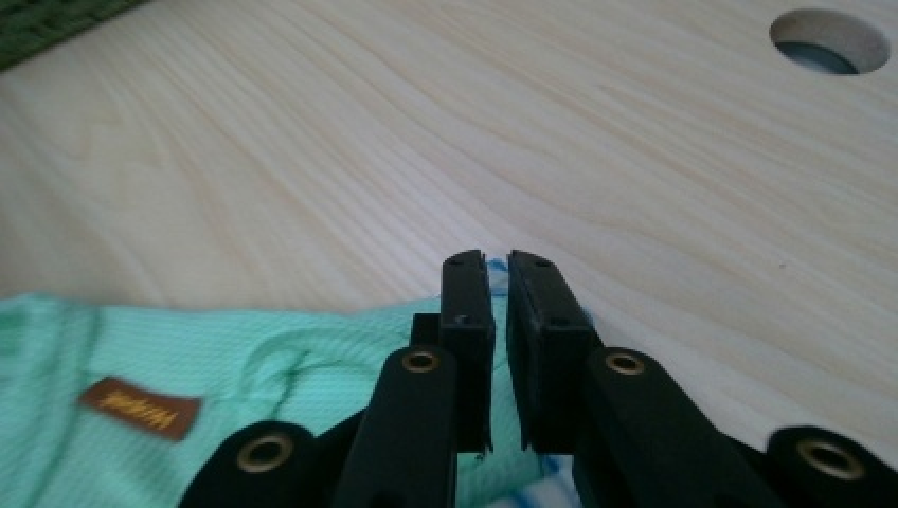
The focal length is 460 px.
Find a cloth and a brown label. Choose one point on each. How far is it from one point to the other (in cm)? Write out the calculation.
Cloth: pixel (212, 350), depth ~ 14.3 cm
Brown label: pixel (140, 407), depth ~ 13.8 cm
Gap across the image ~ 2.5 cm
Depth gap = 14.3 - 13.8 = 0.5 cm
Distance = sqrt(gap across the image**2 + depth gap**2) = sqrt(2.5**2 + 0.5**2) = 2.5 cm
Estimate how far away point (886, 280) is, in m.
0.15
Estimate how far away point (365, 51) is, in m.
0.23
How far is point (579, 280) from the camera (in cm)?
16.2
